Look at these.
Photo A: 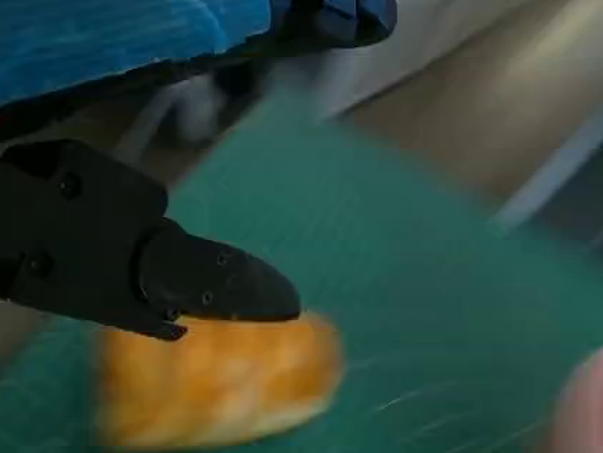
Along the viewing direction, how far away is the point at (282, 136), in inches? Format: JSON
{"result_in": 17.3}
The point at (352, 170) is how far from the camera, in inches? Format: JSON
{"result_in": 17.4}
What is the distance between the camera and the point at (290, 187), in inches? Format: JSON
{"result_in": 15.9}
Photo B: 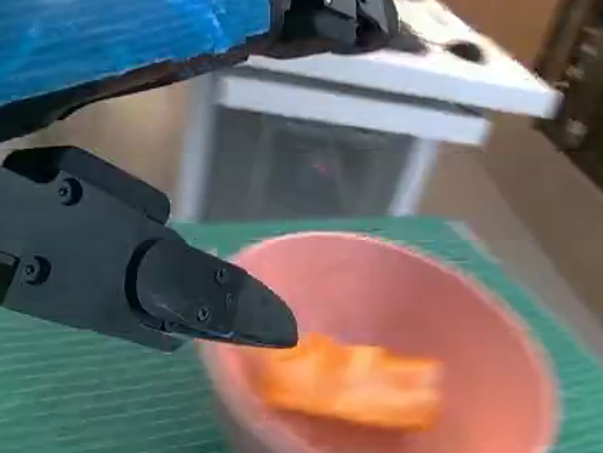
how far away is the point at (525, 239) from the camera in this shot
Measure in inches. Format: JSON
{"result_in": 84.2}
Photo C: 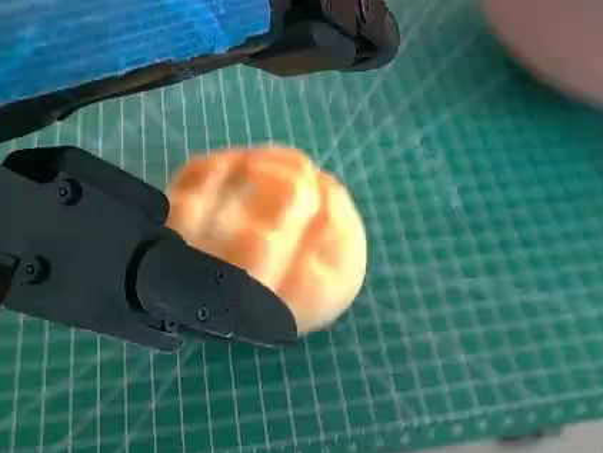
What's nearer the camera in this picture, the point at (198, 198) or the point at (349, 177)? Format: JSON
{"result": "point at (198, 198)"}
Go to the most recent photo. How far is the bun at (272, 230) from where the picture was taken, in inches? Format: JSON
{"result_in": 7.0}
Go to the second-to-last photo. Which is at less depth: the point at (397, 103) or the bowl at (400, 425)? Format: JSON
{"result": "bowl at (400, 425)"}
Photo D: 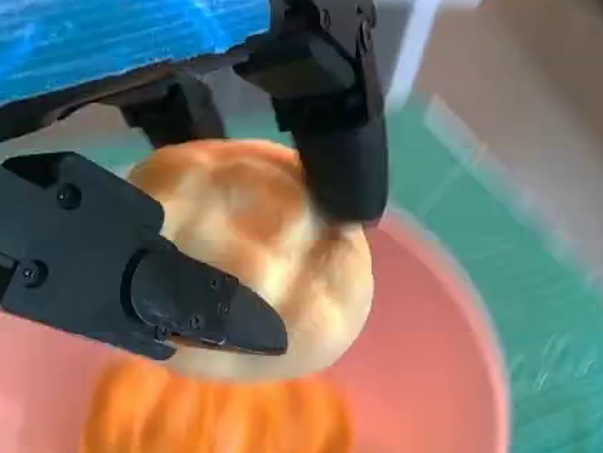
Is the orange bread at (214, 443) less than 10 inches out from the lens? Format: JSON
{"result": true}
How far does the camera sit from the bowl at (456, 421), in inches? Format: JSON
{"result_in": 8.5}
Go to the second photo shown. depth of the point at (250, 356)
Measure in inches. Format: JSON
{"result_in": 12.6}
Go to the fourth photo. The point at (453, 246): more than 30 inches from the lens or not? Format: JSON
{"result": false}
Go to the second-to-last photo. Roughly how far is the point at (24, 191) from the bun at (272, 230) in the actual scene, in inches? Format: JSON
{"result_in": 4.1}
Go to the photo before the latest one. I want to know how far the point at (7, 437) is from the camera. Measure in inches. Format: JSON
{"result_in": 7.5}
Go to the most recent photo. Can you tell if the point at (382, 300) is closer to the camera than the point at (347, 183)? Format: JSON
{"result": false}
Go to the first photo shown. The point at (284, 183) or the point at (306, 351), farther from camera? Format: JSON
{"result": "point at (284, 183)"}
